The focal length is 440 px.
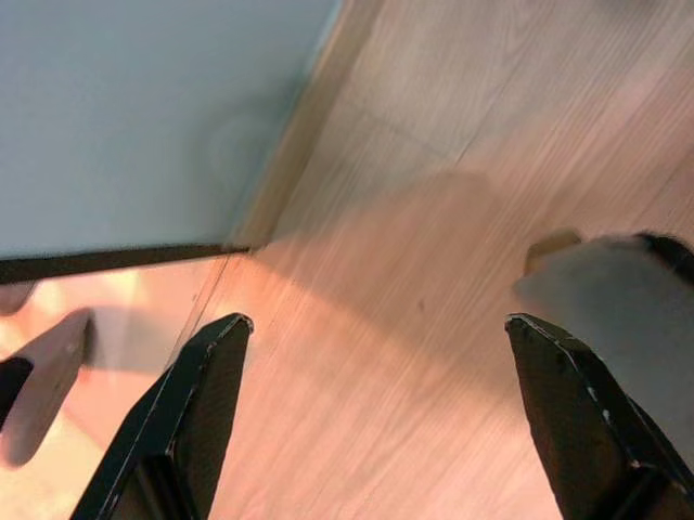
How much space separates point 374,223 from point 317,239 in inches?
3.27

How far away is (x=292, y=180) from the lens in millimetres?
584

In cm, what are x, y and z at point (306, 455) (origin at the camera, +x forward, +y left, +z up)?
(63.5, 6.6, -28.4)

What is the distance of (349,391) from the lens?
23.75 inches

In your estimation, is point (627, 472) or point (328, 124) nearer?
point (627, 472)

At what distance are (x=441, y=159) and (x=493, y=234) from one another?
110 millimetres

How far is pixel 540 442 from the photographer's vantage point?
0.092m

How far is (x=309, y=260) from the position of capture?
23.75 inches

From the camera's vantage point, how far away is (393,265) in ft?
1.851

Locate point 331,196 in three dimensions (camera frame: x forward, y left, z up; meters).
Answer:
(0.585, 0.028, 0.083)

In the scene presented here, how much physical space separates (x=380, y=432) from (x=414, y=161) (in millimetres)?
362

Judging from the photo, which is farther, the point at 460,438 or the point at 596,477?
the point at 460,438

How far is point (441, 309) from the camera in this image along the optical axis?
21.68 inches

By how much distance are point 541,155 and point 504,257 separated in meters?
0.123

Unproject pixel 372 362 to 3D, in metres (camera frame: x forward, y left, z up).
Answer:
(0.588, -0.027, -0.138)

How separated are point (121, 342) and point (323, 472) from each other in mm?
394

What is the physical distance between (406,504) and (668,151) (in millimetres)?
532

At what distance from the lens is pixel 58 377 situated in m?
0.616

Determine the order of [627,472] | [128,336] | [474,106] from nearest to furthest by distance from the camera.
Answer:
[627,472], [474,106], [128,336]

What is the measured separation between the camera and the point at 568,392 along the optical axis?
82 mm

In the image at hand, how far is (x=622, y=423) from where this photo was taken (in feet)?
0.230

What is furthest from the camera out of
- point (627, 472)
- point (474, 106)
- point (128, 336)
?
point (128, 336)

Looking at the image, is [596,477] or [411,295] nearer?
[596,477]
